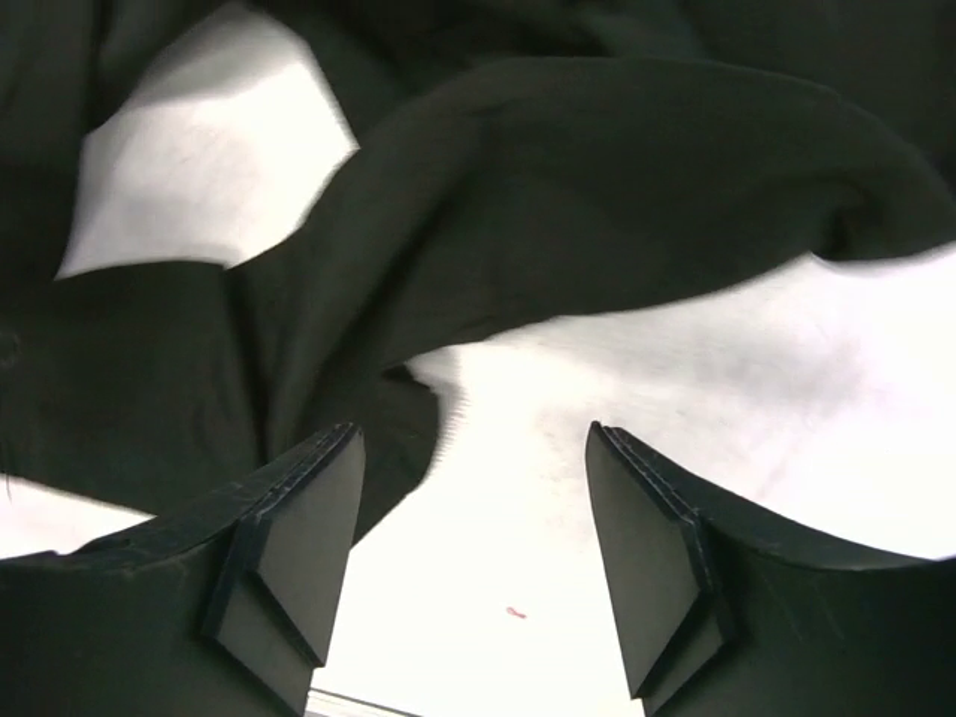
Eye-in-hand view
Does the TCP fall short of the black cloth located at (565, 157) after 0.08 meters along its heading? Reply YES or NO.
YES
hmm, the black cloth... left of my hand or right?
Right
